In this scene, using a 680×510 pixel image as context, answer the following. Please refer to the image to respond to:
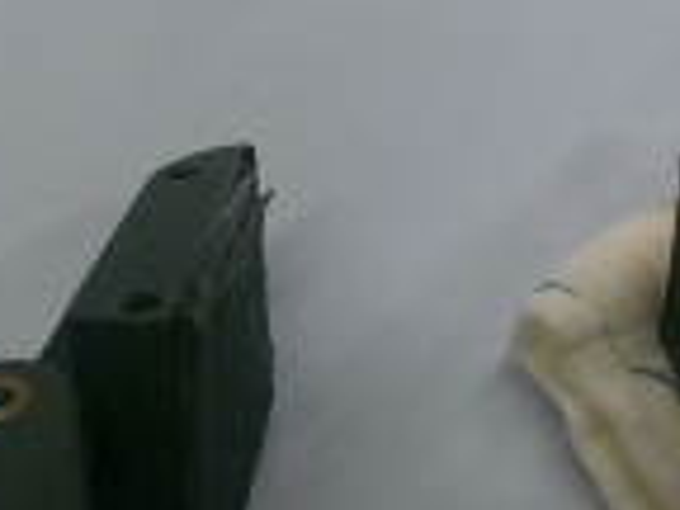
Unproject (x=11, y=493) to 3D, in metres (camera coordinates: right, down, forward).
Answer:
(-0.020, 0.015, 0.064)

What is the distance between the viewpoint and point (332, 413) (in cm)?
10.9

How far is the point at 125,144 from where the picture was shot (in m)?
0.122

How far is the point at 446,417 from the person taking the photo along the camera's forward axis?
0.109m

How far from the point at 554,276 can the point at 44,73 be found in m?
0.066

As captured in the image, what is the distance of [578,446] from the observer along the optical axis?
9.8 cm

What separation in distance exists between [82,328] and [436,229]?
0.054 metres

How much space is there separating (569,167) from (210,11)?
0.049m

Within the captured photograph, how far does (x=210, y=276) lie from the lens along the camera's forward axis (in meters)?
0.082

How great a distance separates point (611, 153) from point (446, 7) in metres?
0.029

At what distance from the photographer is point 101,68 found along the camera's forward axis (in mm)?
126

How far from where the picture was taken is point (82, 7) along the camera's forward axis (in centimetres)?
13.0

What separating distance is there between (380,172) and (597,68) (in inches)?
1.27

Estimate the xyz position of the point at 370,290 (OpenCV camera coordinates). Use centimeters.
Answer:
(0.4, 0.4, 11.5)

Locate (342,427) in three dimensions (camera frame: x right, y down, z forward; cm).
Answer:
(0.0, 1.8, 10.8)

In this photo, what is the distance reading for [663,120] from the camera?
0.126 meters

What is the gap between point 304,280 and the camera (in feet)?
0.378
